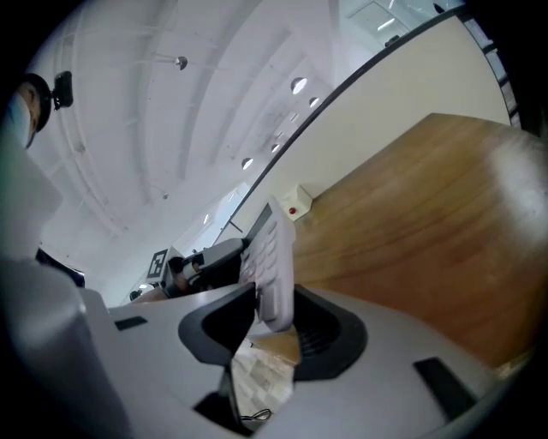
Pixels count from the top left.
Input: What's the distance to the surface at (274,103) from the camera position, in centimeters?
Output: Around 346.5 centimeters.
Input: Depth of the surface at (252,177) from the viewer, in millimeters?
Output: Close to 5472 millimeters.
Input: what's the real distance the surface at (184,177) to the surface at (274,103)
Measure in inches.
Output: About 149.1 inches.
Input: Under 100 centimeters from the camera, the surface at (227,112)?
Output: Nope.
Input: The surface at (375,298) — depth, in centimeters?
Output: Close to 13.7 centimeters.
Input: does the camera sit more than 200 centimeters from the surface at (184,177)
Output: Yep.
